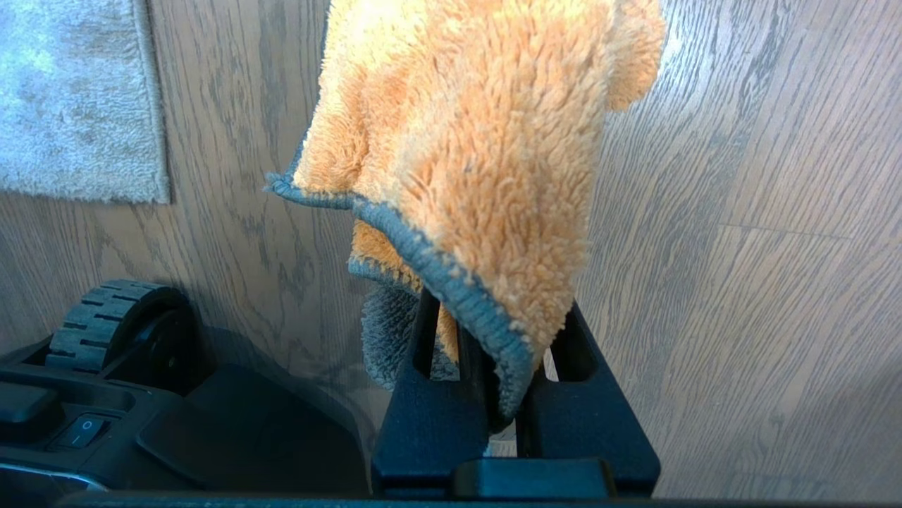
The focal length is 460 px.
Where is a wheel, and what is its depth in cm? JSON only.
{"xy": [117, 307], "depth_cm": 40.9}
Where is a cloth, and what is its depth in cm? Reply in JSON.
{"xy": [82, 149], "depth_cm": 41.5}
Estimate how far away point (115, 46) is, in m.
0.387
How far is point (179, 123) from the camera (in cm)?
42.7
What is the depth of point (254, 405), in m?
0.475
